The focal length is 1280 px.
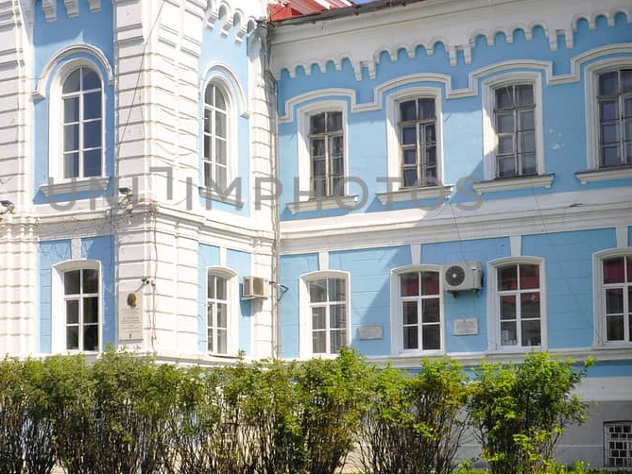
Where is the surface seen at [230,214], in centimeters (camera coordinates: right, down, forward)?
(-154, -40, 2311)

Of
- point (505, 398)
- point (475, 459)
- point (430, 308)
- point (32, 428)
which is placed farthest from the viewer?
point (430, 308)

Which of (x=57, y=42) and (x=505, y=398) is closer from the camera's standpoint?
(x=505, y=398)

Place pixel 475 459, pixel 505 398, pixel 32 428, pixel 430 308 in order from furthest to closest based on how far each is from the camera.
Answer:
1. pixel 430 308
2. pixel 475 459
3. pixel 32 428
4. pixel 505 398

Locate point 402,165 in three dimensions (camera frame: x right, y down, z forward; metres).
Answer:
(1.58, -1.31, 23.46)

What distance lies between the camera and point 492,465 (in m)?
10.7

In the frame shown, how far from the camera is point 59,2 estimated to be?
22.3 metres

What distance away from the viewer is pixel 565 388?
10.6m

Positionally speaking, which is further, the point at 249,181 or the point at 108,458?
the point at 249,181

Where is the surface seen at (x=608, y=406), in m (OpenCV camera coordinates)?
(4.62, 2.67, 20.59)

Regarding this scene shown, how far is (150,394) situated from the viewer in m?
12.0

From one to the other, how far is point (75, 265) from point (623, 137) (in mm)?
9477

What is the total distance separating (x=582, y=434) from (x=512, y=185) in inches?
172

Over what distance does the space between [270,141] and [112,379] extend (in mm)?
12528

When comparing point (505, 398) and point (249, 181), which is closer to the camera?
point (505, 398)

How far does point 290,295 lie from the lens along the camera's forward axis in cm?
2393

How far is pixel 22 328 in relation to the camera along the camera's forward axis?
22.0m

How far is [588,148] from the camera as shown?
21.7m

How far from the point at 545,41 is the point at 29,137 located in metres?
9.16

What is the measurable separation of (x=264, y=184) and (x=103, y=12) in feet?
15.0

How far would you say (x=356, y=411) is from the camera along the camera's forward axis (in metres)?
11.2

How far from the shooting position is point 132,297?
68.1 ft

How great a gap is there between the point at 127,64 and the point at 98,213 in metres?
2.56
